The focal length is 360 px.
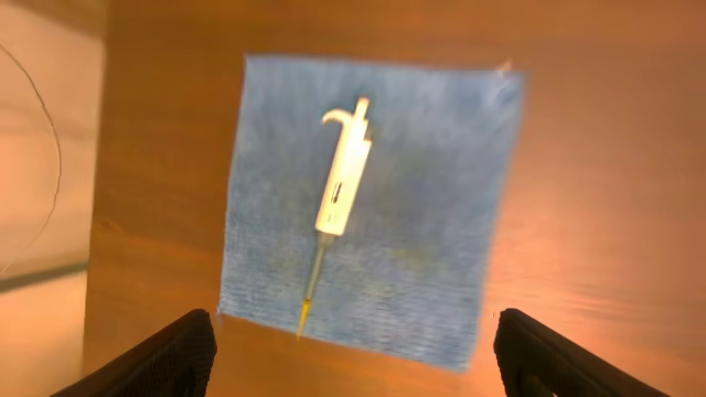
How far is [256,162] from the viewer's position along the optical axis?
410 millimetres

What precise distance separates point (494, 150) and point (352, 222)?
163 millimetres

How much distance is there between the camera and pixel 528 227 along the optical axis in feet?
1.174

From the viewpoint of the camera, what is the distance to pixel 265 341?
0.419m

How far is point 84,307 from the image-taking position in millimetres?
469

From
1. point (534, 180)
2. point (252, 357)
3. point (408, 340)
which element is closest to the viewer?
point (534, 180)

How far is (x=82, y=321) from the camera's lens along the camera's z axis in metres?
0.470

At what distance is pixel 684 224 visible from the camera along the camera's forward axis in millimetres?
331

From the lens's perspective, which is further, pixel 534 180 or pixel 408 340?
pixel 408 340

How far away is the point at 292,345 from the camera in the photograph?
41.3 centimetres

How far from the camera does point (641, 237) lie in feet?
1.111

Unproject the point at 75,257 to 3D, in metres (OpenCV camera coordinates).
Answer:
(-0.354, 0.075, 0.466)

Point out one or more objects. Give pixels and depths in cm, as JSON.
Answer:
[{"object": "blue cloth", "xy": [441, 222], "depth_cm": 37.2}, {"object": "pipette", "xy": [344, 188], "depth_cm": 37.1}]

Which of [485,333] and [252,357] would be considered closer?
[485,333]

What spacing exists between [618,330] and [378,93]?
335 millimetres

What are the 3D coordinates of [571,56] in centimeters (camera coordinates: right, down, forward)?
(21.9, -13.9, 34.4)

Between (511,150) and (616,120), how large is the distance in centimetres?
9.8

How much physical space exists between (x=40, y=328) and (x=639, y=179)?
0.700 meters
